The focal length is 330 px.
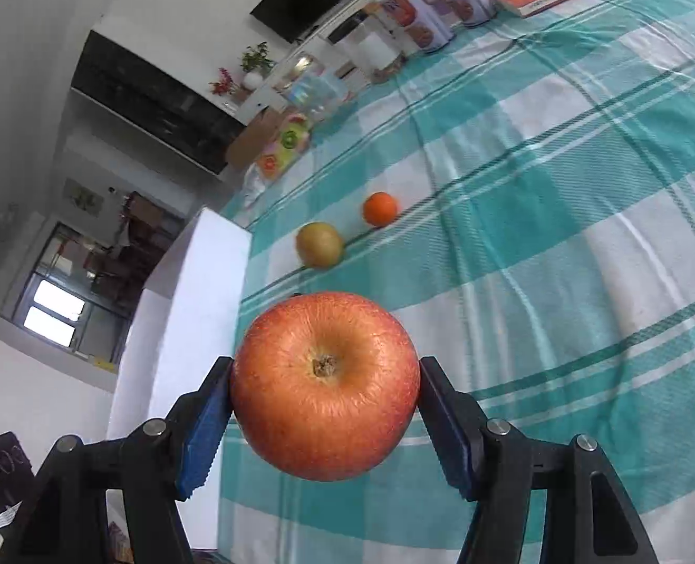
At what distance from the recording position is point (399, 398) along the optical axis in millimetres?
91

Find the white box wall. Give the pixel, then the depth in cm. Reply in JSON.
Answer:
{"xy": [183, 317], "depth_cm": 37.3}

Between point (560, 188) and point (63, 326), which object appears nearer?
point (560, 188)

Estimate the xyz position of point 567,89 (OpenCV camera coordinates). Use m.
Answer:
(0.206, -0.173, 0.207)

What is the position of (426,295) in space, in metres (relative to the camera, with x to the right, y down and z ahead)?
(0.059, 0.011, 0.240)

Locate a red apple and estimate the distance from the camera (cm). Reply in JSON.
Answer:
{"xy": [326, 385], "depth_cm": 8.9}

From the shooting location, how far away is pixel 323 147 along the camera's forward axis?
497mm

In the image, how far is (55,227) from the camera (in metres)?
3.788

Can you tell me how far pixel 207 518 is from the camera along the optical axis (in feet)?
0.889

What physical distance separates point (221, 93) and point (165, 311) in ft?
9.306

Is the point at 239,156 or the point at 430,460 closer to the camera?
the point at 430,460

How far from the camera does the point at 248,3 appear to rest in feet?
6.206

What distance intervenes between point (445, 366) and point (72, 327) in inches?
224.76

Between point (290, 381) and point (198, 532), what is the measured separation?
336 millimetres

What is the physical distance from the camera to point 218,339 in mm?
403

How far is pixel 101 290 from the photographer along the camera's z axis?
13.745 ft

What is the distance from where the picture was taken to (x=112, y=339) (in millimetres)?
4237

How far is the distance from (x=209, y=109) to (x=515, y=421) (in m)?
3.428

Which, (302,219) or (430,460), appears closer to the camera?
(430,460)
